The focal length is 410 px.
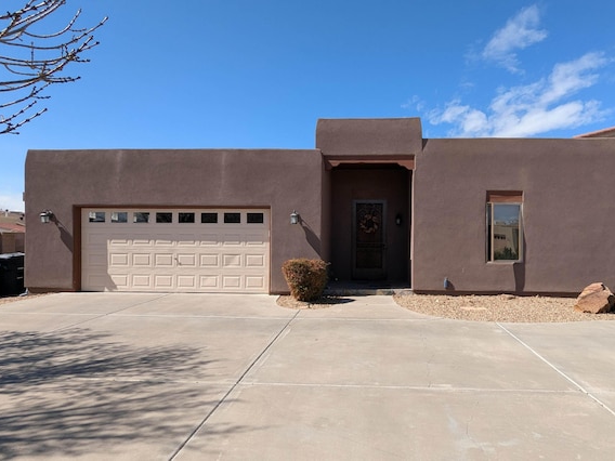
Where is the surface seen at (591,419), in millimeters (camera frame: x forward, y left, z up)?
(3681, -2651, -1762)

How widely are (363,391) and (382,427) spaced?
0.80 metres

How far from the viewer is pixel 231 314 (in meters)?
8.46

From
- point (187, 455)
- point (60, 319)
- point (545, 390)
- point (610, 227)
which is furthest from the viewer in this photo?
point (610, 227)

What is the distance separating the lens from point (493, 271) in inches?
401

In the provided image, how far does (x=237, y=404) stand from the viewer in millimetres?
4080

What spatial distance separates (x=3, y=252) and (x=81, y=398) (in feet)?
36.5

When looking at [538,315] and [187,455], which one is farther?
[538,315]

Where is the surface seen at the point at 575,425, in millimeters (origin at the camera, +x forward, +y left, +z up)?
(3561, -2414, -1760)

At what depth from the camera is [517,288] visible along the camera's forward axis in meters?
10.1

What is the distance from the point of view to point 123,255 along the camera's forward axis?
447 inches

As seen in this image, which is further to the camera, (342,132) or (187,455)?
(342,132)

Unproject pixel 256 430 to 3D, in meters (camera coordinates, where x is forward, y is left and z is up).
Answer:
(3.56, 0.45, -1.75)

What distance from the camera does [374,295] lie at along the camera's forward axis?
10.4m

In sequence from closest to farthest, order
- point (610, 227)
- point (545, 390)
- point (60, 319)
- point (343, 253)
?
point (545, 390)
point (60, 319)
point (610, 227)
point (343, 253)

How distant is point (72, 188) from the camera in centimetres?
1131

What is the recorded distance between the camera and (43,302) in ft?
32.6

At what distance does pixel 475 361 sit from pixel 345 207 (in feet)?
25.8

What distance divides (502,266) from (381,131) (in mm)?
4679

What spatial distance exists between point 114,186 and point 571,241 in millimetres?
12053

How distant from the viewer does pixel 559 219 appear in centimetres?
1005

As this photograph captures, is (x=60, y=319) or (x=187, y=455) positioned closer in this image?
(x=187, y=455)

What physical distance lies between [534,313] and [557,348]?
2645 millimetres
